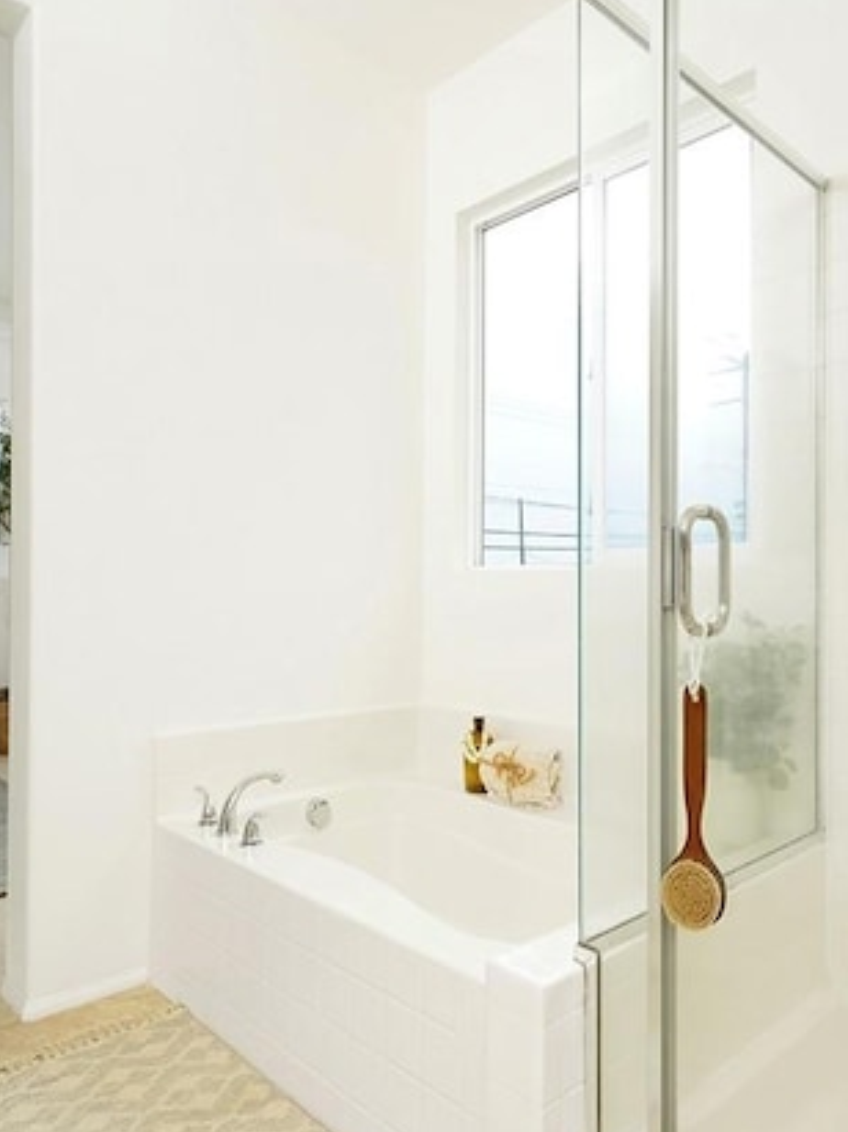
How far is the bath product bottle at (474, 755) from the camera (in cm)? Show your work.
Opposite edges: (474, 716), (475, 794)
Actual span across the line of sight ≈ 22.9 cm
Apparent span = sqrt((475 - 474)^2 + (794 - 716)^2) = 78 px
Focal length ≈ 860 px
Depth = focal length * actual span / apparent span = 860 * 22.9 / 78 = 252.5 cm
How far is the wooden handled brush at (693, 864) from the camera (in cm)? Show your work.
Opposite edges: (685, 686), (710, 927)
Actual span across the line of sight ≈ 35.7 cm
Apparent span = sqrt((710 - 685)^2 + (927 - 686)^2) = 242 px
Depth = focal length * actual span / apparent span = 860 * 35.7 / 242 = 126.9 cm
